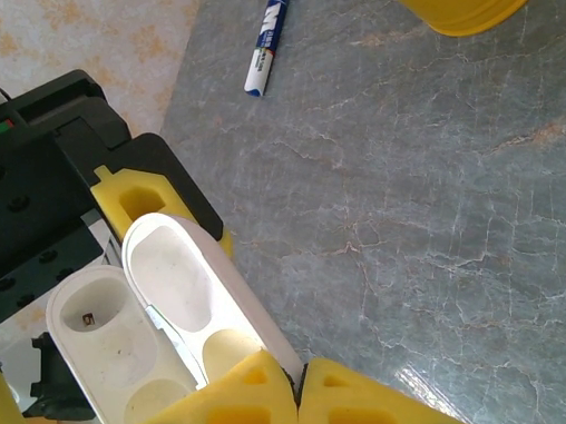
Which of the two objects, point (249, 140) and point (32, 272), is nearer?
point (32, 272)

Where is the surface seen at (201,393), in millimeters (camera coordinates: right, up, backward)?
(-14, -31, -74)

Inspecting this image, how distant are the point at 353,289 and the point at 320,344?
0.175 ft

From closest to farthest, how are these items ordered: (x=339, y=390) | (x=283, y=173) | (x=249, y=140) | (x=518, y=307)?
(x=339, y=390), (x=518, y=307), (x=283, y=173), (x=249, y=140)

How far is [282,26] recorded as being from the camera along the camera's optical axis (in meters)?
0.442

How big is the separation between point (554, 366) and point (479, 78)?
168mm

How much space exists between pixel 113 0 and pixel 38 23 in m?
0.106

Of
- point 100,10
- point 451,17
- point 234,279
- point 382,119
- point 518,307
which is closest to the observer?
point 234,279

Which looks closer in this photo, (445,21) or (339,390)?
(339,390)

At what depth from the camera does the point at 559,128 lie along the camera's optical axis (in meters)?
0.220

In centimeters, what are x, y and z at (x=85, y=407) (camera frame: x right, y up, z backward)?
(-20.7, -20.6, -46.0)

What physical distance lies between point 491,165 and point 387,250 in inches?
3.48

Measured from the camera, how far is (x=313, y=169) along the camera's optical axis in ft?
1.221

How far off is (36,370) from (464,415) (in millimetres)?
412

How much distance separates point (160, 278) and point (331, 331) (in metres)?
0.236

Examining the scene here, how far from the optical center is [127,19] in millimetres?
657

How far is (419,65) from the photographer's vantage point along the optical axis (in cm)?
29.9

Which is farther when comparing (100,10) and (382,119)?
(100,10)

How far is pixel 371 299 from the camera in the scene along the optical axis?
300 millimetres

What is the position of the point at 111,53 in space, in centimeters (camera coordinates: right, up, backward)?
(-25.7, 23.8, -66.5)

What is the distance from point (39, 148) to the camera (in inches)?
5.12

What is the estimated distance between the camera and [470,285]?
24.5 centimetres

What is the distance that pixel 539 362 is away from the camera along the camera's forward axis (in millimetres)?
210
